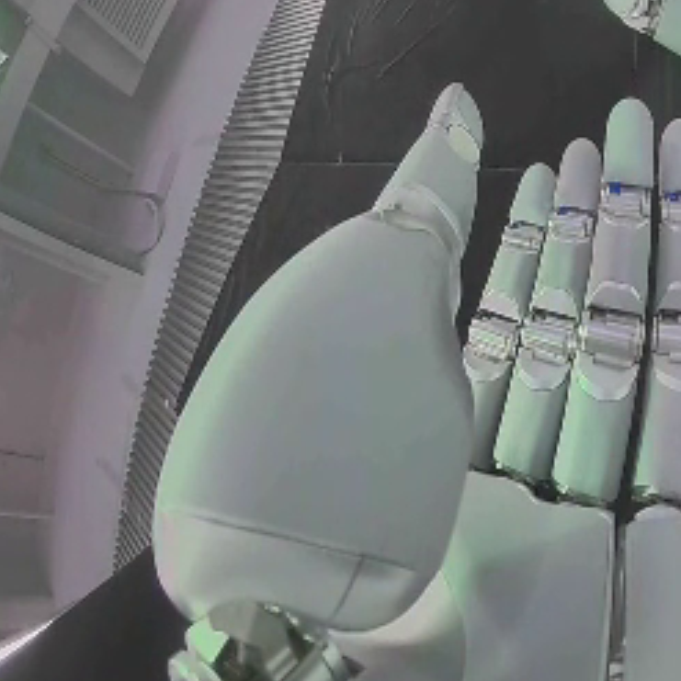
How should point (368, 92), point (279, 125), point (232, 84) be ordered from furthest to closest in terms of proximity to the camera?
point (232, 84) > point (279, 125) > point (368, 92)

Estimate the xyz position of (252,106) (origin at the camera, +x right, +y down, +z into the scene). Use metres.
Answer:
(-0.395, -0.762, 1.422)

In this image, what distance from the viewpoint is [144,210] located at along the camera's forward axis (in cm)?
185.1

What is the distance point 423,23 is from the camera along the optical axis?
0.901 metres

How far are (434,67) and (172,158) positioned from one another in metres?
1.489

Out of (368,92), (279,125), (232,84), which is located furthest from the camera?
(232,84)

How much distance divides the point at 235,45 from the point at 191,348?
48.99 inches

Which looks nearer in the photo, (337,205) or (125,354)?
(337,205)

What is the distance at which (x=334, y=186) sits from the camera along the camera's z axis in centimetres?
101.6

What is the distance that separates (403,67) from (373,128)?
171 mm

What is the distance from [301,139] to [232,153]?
0.452 m

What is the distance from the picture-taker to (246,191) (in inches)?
52.54

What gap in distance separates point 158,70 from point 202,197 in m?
0.922

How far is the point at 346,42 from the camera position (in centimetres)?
109.0

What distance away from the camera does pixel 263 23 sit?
1530 mm

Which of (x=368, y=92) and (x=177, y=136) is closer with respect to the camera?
(x=368, y=92)

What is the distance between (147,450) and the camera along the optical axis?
59.91 inches

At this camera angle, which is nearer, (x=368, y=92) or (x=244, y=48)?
(x=368, y=92)

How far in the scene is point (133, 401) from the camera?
1672 millimetres

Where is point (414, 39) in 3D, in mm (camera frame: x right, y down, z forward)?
(195, -691, 910)

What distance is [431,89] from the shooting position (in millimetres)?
851

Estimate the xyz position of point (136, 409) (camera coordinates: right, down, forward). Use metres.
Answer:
(-0.948, 0.279, 1.643)

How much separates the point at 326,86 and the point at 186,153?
0.971 m
